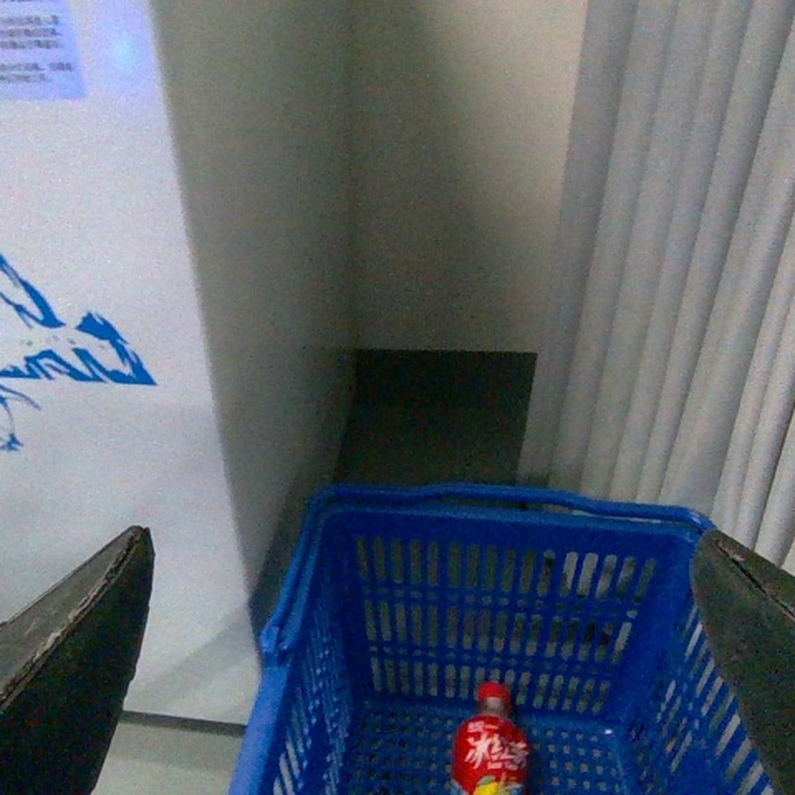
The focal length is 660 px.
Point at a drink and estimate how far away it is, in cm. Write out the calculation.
Location: (494, 754)
Endpoints: (454, 737), (525, 737)
Apparent span = 525 − 454 = 71 px
Real span ≈ 6.3 cm
Depth = focal length × real span / apparent span = 660 × 6.3 / 71 = 58.6 cm
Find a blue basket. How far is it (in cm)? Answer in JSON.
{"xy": [380, 580], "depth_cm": 58.1}
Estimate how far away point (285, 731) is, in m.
0.43
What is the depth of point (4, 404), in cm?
42.9
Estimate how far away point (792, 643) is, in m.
0.08
